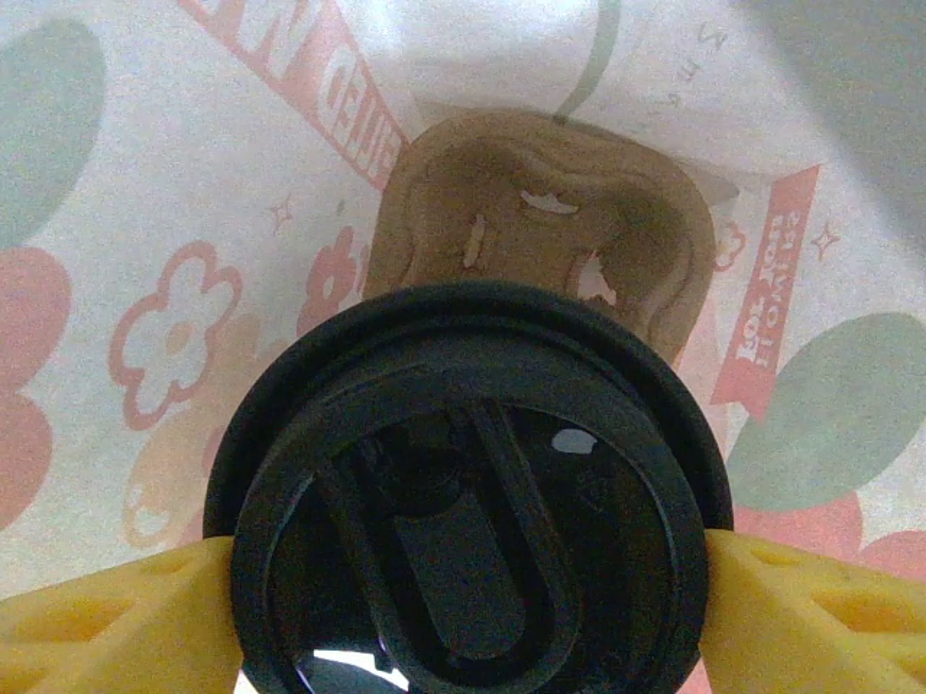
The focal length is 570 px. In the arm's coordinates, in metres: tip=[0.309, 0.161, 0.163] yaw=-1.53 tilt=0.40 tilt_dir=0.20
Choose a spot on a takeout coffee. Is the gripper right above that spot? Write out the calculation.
Takeout coffee: pixel (472, 508)
Spot straight below the gripper: (471, 561)
Error right in the image ≈ 0.001 m
Error up in the image ≈ 0.012 m
Image right, in the arm's axes = (cos(yaw), sin(yaw)) = (cos(-1.53), sin(-1.53)) = (0.041, -0.999)
Image up, in the arm's axes = (-sin(yaw), cos(yaw)) = (0.999, 0.041)
Move = error right * image right + error up * image up = 0.001 * (0.041, -0.999) + 0.012 * (0.999, 0.041) = (0.012, -0.001) m
Goal = tip + move = (0.309, 0.161) + (0.012, -0.001) = (0.321, 0.160) m
Distance to move = sqrt(0.012^2 + (-0.001)^2) = 0.012 m
Lined up (within 0.02 m)? 0.012 < 0.02, so yes
